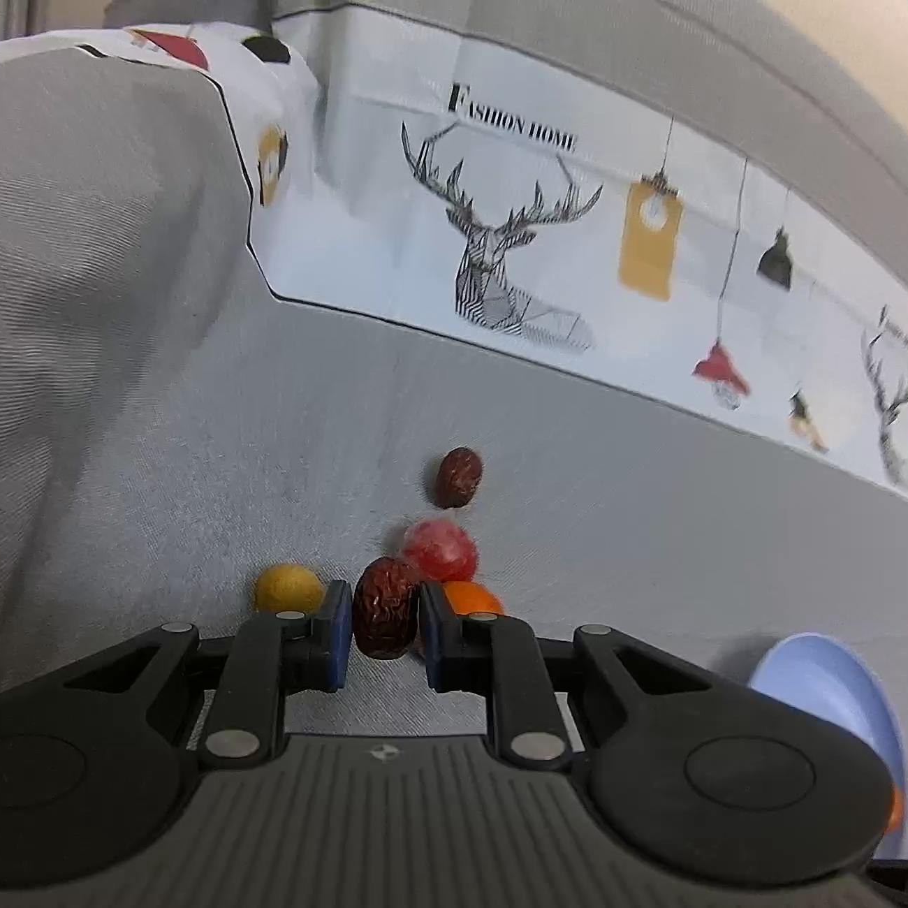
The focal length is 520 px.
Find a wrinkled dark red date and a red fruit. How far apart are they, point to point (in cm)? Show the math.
Wrinkled dark red date: pixel (386, 619), depth ~ 14.2 cm
Red fruit: pixel (440, 550), depth ~ 21.3 cm
Gap across the image ~ 2.3 cm
Depth gap = 21.3 - 14.2 = 7.1 cm
Total distance = sqrt(gap across the image**2 + depth gap**2) = sqrt(2.3**2 + 7.1**2) = 7.5 cm
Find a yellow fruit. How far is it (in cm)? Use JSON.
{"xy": [285, 587], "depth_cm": 18.5}
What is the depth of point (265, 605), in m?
0.184
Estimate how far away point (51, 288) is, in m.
0.130
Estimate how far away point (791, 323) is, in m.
0.440
